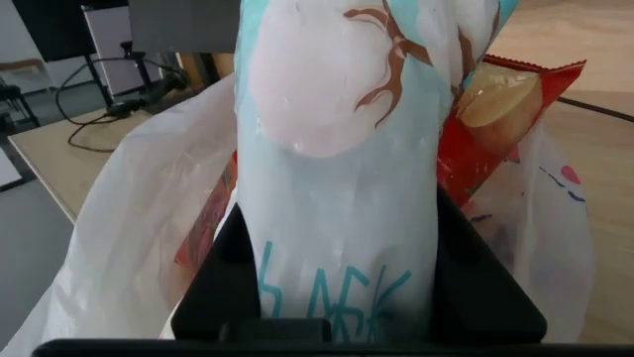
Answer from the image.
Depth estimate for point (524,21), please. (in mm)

~378 millimetres

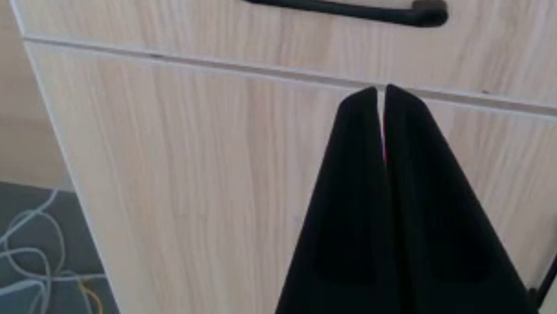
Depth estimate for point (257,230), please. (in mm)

~508 millimetres

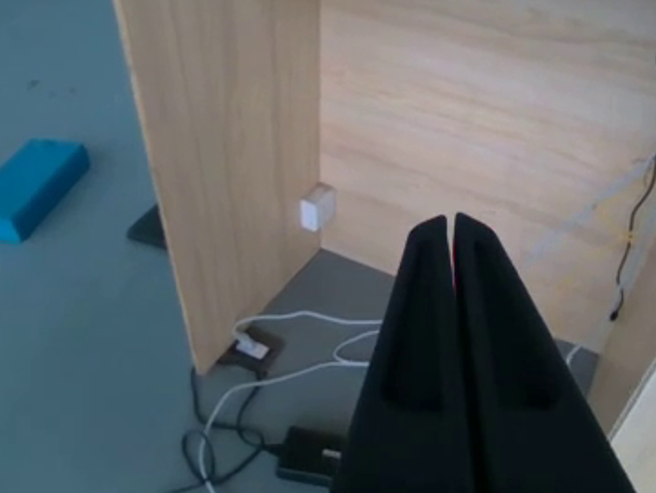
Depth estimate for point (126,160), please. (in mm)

~1757 millimetres

